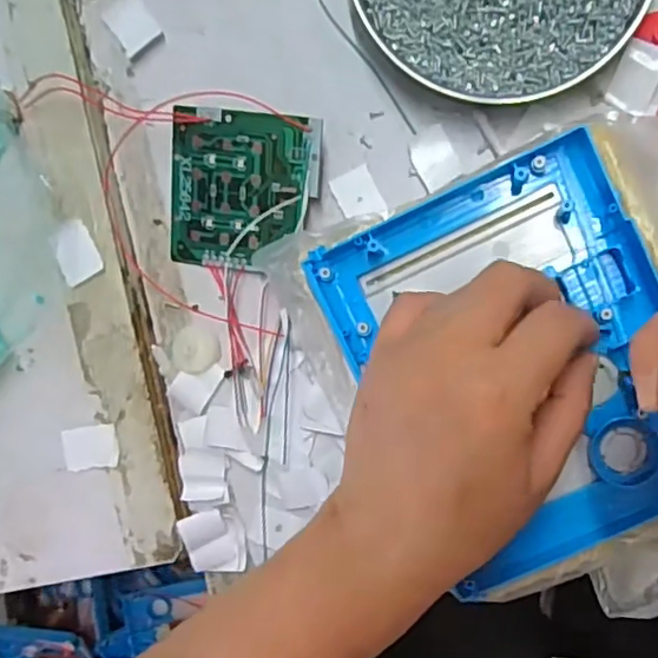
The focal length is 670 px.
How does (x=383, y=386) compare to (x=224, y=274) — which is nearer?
(x=383, y=386)

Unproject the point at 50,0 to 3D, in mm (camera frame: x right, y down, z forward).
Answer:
(-127, -153, 364)

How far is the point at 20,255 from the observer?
0.363 m

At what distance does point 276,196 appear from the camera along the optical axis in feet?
1.101

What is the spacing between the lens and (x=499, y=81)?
12.38 inches

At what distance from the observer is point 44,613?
1.036 metres

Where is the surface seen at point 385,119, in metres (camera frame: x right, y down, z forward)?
(0.030, -0.099, 0.335)

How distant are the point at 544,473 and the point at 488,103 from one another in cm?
17.6

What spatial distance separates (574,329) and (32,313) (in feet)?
0.869

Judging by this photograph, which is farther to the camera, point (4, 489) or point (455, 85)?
point (4, 489)

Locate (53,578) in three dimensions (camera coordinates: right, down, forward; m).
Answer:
(-0.137, 0.129, 0.361)

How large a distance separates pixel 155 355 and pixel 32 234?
0.264ft

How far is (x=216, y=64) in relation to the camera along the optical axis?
35.5cm

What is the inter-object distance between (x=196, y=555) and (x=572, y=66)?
29.4cm

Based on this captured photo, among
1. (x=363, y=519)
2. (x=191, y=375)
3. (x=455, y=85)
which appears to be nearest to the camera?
(x=363, y=519)

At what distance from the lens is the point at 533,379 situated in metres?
0.221

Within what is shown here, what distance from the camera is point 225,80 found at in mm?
354

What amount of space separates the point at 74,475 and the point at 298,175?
0.605 feet

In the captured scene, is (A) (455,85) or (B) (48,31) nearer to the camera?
(A) (455,85)

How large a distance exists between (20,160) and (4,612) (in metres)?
0.849

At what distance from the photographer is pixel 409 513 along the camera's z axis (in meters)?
0.233

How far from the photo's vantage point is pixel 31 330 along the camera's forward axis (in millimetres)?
364

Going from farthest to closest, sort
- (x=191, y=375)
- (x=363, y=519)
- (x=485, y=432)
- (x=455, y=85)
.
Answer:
(x=191, y=375), (x=455, y=85), (x=363, y=519), (x=485, y=432)
